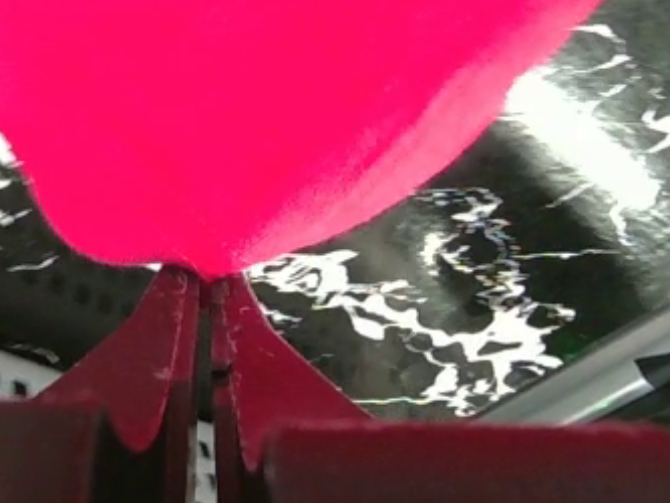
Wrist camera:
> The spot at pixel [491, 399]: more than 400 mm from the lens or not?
No
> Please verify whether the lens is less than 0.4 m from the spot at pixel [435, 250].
Yes
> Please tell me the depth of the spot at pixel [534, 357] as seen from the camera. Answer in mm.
Roughly 316 mm
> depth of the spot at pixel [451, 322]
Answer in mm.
Roughly 288 mm
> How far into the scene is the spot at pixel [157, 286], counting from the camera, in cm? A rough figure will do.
Roughly 12 cm
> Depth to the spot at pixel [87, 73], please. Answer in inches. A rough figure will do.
Roughly 7 in
